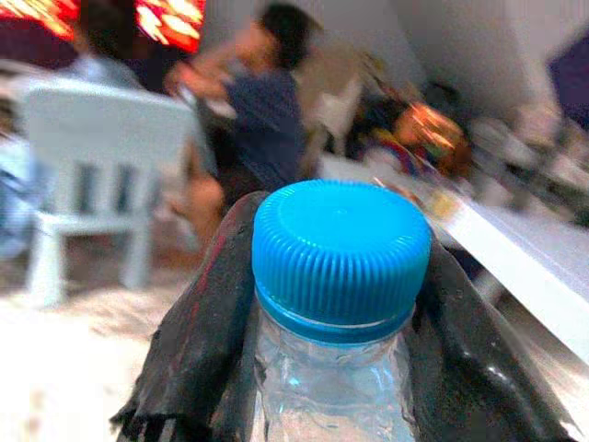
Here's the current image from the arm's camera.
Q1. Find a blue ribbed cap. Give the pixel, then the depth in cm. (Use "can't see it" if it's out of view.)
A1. (340, 254), 5.7 cm

